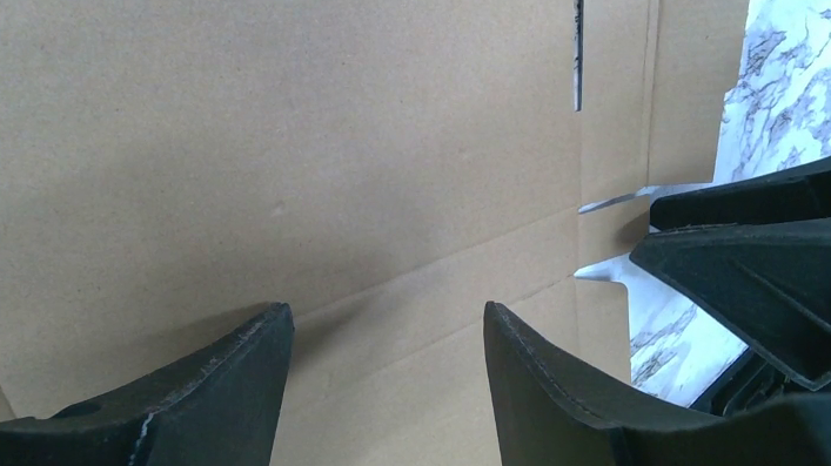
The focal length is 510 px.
how far the box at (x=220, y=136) from gripper fingers
Answer in a sentence. I estimate 2.6 inches.
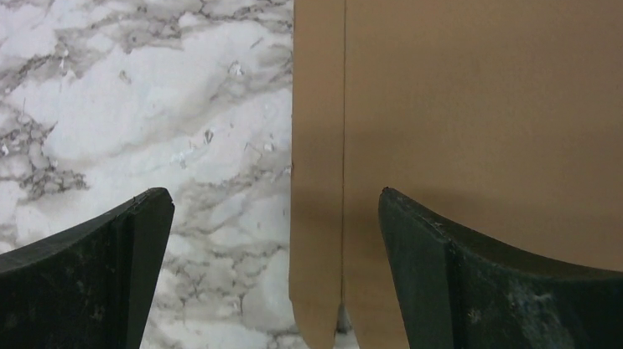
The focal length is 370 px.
how far the box at (x=468, y=45) from gripper fingers
Answer in a sentence. I estimate 4.9 inches.
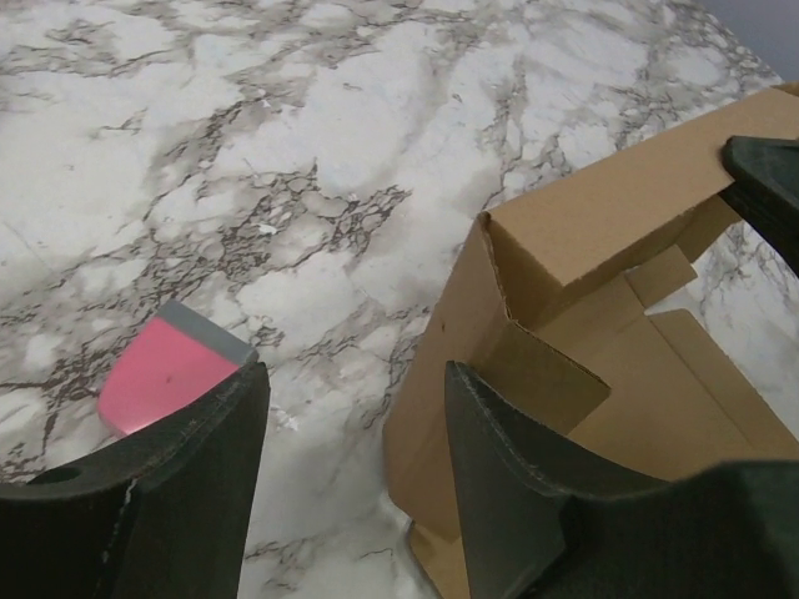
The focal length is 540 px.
how far the box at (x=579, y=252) from gripper fingers
Answer in a sentence. I estimate 2.7 inches.
